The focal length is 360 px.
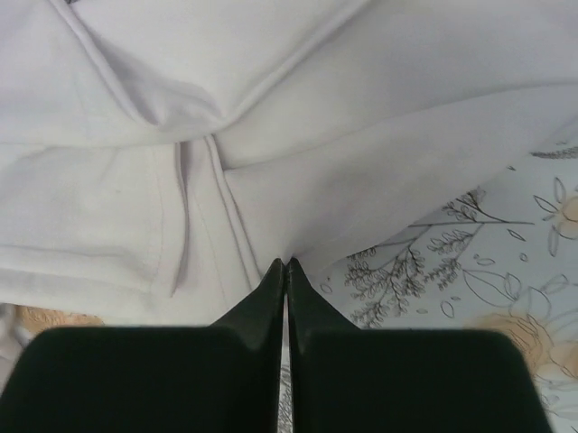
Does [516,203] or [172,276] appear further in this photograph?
[172,276]

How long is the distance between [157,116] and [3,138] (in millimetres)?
80

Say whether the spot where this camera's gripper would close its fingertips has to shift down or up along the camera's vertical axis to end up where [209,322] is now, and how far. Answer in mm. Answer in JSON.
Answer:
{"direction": "down", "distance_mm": 34}

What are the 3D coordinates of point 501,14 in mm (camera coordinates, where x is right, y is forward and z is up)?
(71, 117, 68)

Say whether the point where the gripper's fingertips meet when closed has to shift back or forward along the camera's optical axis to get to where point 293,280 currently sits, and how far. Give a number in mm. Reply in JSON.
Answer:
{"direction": "back", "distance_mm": 34}

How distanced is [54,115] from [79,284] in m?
0.089

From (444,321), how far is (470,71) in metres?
0.108

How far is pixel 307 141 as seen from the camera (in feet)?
0.478

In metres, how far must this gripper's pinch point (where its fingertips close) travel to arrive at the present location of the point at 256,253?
0.022

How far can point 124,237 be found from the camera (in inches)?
6.89

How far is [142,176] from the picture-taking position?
16.2 centimetres

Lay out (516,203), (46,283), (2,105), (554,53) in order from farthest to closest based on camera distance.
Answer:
(46,283), (2,105), (516,203), (554,53)

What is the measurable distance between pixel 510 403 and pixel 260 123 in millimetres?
133

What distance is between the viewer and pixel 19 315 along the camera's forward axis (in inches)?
8.89

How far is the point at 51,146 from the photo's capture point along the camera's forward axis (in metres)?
0.166

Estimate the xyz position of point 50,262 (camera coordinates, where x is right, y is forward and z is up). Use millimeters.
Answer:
(-127, 187, -22)

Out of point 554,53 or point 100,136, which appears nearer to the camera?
point 554,53

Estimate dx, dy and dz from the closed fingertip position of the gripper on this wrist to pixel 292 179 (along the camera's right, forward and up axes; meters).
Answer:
(0.003, 0.001, 0.036)

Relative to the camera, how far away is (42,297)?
19.7 centimetres

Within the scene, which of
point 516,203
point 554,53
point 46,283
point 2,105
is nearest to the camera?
point 554,53

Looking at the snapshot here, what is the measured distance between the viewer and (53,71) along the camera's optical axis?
0.150 meters

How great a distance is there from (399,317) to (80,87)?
176 millimetres

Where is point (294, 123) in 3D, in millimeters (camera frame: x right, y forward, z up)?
(2, 144, 39)

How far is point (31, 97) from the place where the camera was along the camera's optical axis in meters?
0.155

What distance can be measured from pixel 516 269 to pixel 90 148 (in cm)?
19.6

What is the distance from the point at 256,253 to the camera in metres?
0.165
